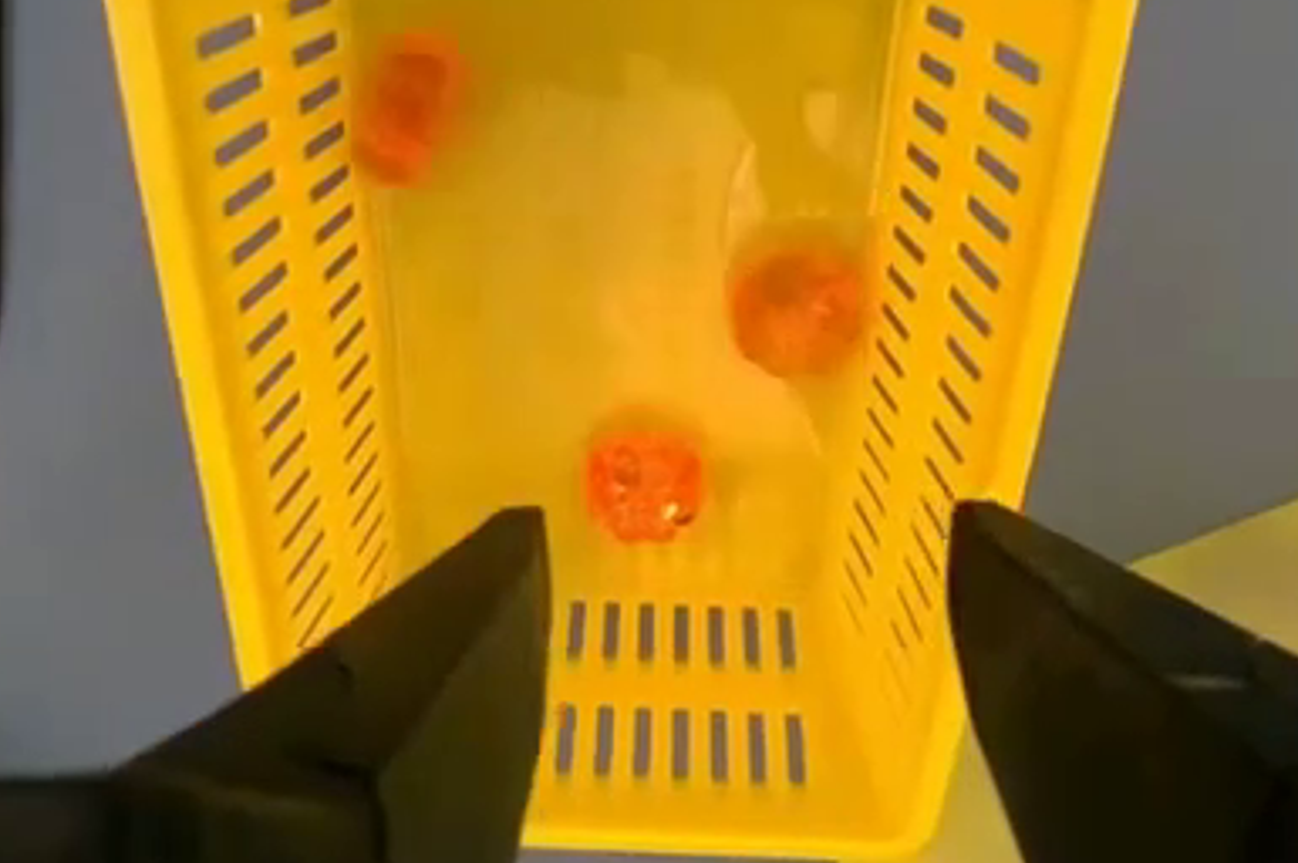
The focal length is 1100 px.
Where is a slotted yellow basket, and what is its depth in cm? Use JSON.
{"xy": [618, 321], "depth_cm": 20.0}
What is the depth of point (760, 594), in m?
0.226
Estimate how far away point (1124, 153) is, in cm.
18.4
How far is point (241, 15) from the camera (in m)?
0.142
